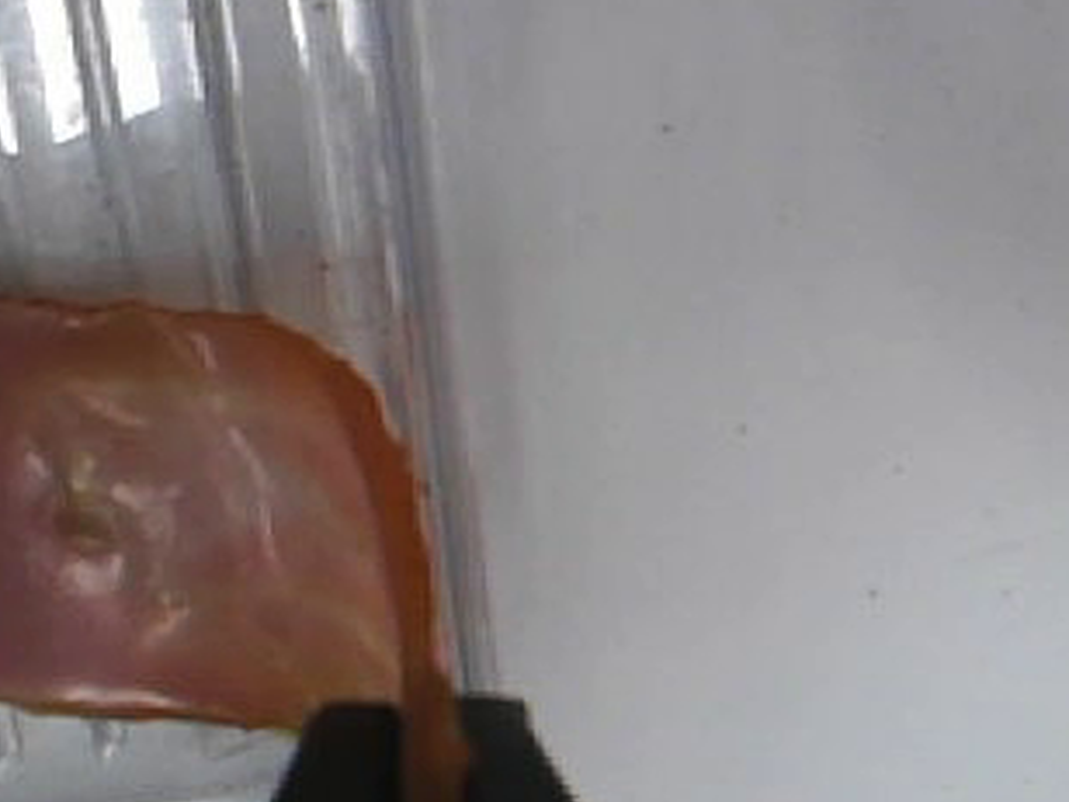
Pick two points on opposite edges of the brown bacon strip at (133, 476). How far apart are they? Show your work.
Actual span ≈ 4.0 cm
Edge pixels: (117, 715), (146, 307)
Apparent span = √((146 − 117)² + (715 − 307)²) = 409 px
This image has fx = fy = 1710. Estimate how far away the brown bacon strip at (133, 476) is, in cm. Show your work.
Distance from the camera = focal length × actual span / apparent span = 1710 × 4.0 / 409 = 16.7 cm
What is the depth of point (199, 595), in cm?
16.4
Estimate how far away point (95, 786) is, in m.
0.18
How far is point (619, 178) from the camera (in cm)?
16.6
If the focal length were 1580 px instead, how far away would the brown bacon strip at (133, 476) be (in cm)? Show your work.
Distance from the camera = focal length × actual span / apparent span = 1580 × 4.0 / 409 = 15.5 cm
